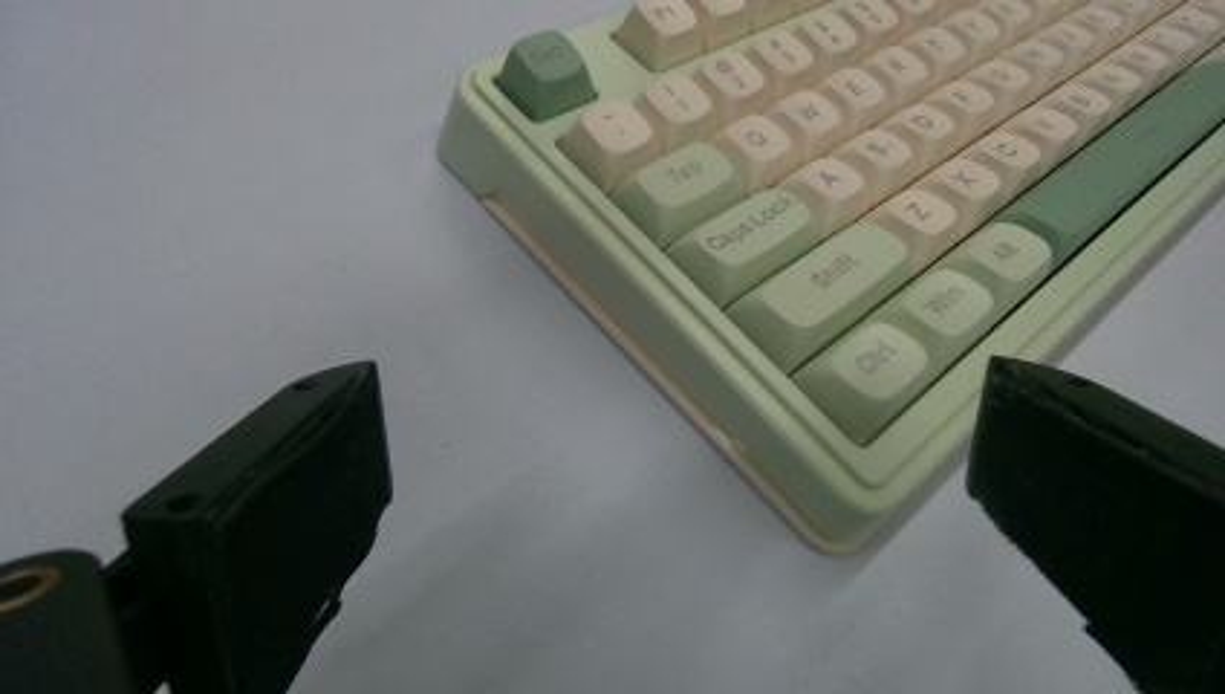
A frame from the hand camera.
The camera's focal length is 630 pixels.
Does the Ctrl key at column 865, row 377 measure less than 3 centimetres in width?
Yes
In the image, to move the Ctrl key to the keyboard at column 839, row 195, is the direction down or up?
up
